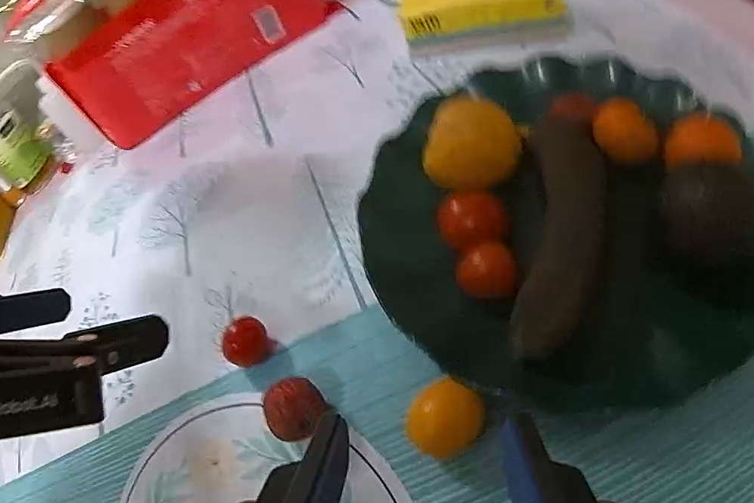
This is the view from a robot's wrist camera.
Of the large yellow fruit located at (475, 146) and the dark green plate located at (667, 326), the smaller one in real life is the large yellow fruit.
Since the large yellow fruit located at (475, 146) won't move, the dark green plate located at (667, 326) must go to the left in the image to meet it.
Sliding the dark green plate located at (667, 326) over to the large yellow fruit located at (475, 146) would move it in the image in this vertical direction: up.
